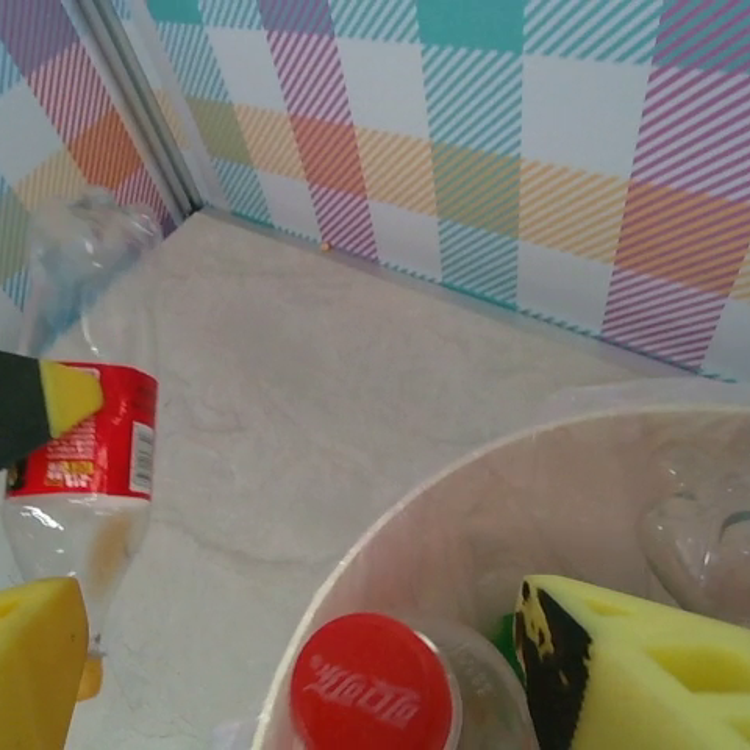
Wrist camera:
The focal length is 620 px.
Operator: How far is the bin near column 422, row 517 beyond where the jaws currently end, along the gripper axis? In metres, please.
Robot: ~0.105 m
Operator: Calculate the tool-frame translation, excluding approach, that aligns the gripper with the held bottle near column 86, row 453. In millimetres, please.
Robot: Left 97 mm, down 86 mm
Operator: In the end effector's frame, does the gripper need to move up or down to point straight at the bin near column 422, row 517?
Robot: Down
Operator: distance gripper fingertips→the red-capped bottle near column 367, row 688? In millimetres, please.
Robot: ~30 mm
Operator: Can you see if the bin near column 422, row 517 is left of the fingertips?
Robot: No
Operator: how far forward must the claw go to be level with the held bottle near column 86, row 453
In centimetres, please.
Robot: ~17.2 cm
